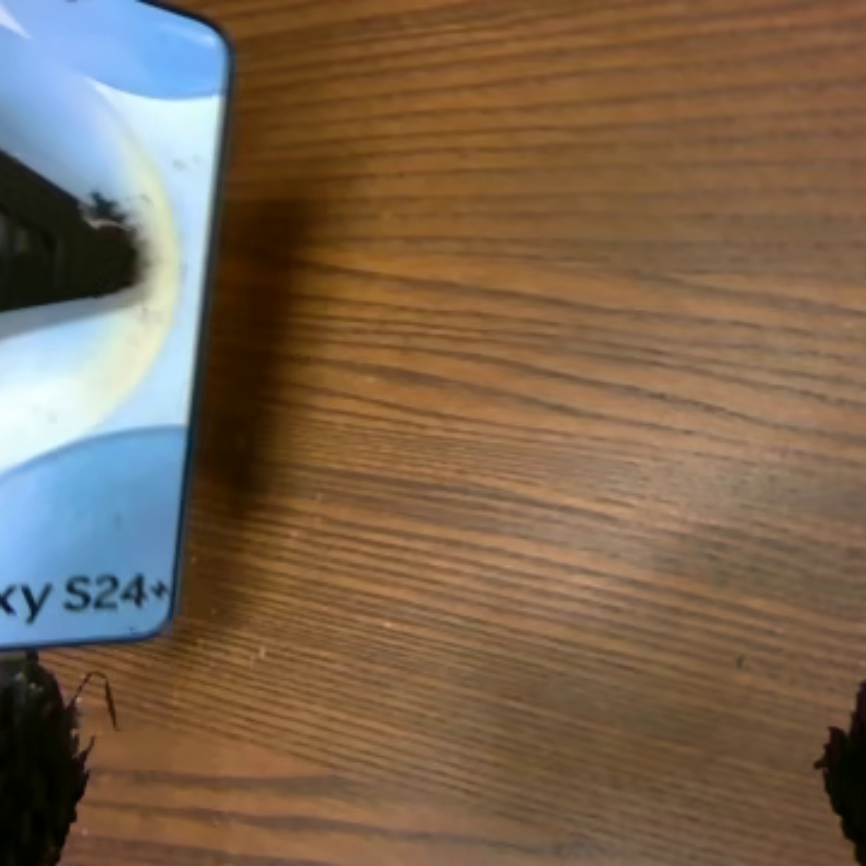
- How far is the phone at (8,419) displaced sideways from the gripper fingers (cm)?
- 10.7 centimeters to the left
